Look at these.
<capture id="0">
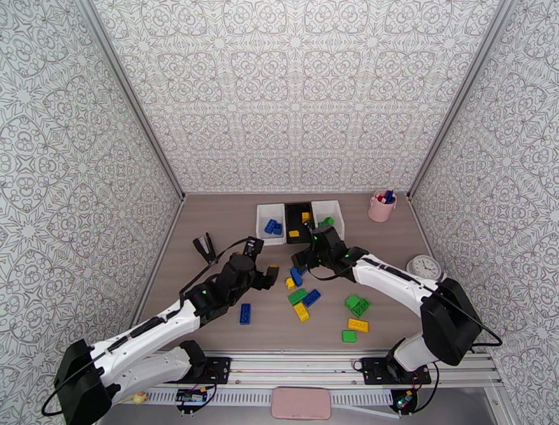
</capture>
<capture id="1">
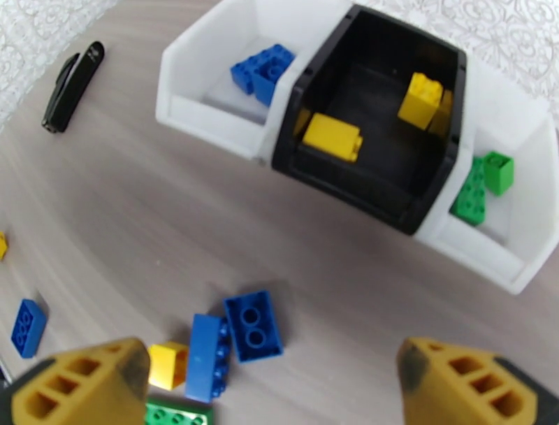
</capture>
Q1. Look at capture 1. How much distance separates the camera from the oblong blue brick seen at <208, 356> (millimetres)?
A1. 176 mm.

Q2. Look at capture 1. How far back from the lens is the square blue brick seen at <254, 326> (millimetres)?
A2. 193 mm.

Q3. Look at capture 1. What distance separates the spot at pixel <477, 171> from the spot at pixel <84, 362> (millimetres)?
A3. 295 mm.

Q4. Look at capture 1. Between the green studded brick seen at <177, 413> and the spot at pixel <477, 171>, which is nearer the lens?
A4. The green studded brick seen at <177, 413>.

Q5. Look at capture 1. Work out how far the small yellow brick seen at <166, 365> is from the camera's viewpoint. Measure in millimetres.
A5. 174 mm.

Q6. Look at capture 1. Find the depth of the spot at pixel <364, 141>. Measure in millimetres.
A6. 251 mm.

